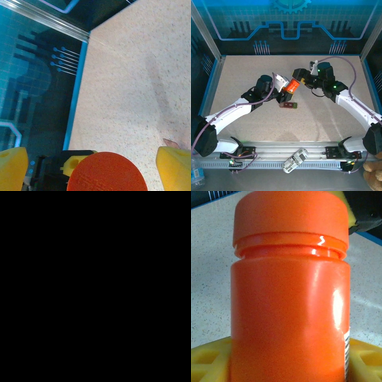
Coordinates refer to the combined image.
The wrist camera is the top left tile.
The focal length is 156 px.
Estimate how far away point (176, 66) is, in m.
0.353
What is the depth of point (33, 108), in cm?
70.3
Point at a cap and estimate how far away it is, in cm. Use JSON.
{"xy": [107, 172], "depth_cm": 9.7}
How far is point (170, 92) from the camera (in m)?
0.351
